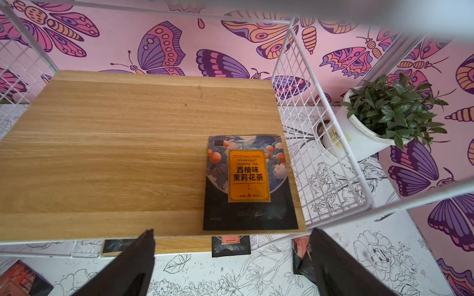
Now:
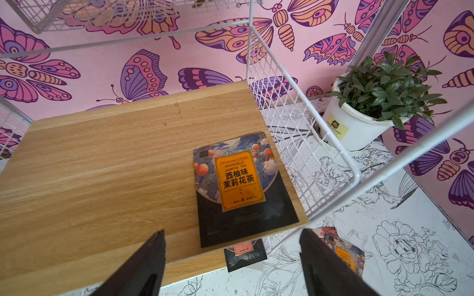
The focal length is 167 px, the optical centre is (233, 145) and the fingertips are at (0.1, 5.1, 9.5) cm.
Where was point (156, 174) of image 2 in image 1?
[170, 151]
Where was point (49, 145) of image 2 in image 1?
[71, 97]
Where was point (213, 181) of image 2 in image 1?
[224, 171]
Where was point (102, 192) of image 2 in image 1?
[116, 155]
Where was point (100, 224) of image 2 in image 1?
[111, 185]
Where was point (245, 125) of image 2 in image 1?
[262, 125]
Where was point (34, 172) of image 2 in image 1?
[55, 120]
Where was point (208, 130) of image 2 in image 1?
[226, 120]
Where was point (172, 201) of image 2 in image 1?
[181, 180]
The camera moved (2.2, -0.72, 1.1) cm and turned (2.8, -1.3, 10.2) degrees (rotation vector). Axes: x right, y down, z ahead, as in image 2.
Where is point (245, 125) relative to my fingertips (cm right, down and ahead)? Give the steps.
Same point in image 1: (262, 125)
Lens distortion: small
Corrected for the turn = (262, 125) rotated by (-2.8, 1.3, -10.2) degrees = (262, 128)
Disparity in x = 262 - 245 = 17 px
Pixels from centre = 262 - 233 = 29 px
Depth = (focal length × move right - pixels from centre × move ahead) / disparity = (167 × 2.2 - 29 × 1.1) / 17 = (367.4 - 31.9) / 17 = 335.5 / 17 = 19.7 cm
Right of the camera ≈ 1.4 cm
Down from the camera ≈ -2.2 cm
From the fingertips = (right, down, depth) - fingertips = (1.4, -2.2, 19.7) - (0.1, 5.1, 9.5) = (1.3, -7.3, 10.2) cm
Would closing now pinch that exact spot? no
